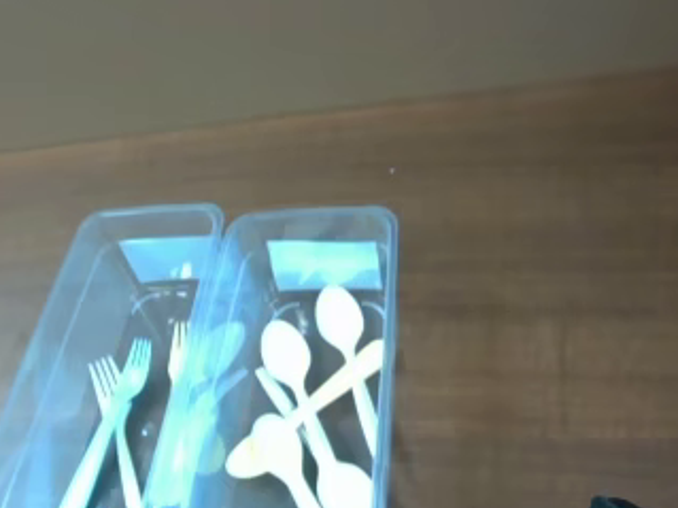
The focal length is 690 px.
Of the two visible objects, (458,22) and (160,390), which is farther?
(458,22)

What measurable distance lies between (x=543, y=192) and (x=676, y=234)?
11.0 centimetres

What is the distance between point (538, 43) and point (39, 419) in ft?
1.86

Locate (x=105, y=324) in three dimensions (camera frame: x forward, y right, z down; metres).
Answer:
(0.582, -0.205, 0.061)

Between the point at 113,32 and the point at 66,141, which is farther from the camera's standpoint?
the point at 66,141

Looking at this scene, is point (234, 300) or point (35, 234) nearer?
point (234, 300)

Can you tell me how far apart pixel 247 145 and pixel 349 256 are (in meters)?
0.25

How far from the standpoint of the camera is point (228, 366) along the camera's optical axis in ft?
1.85

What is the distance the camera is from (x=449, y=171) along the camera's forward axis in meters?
0.68

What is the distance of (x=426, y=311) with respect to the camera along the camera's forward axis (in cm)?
57.6

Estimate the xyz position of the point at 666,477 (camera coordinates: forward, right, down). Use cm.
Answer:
(46.4, 20.5, 14.2)

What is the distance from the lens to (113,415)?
547 mm

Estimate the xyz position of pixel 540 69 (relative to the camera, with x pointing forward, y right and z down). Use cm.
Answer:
(72.2, 19.6, -18.3)

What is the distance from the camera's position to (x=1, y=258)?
70.7cm

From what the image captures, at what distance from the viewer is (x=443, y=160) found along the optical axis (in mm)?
688

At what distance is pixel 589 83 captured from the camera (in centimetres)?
72.2

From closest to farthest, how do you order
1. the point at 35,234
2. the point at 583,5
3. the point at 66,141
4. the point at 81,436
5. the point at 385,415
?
the point at 385,415, the point at 81,436, the point at 583,5, the point at 35,234, the point at 66,141

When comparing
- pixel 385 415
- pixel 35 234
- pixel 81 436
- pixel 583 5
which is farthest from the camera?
pixel 35 234

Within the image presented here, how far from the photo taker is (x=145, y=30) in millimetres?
699

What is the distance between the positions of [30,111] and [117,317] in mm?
339

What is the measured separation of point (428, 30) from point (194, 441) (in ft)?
1.46

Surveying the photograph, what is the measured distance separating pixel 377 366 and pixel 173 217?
204 millimetres

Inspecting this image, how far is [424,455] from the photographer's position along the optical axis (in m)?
0.50
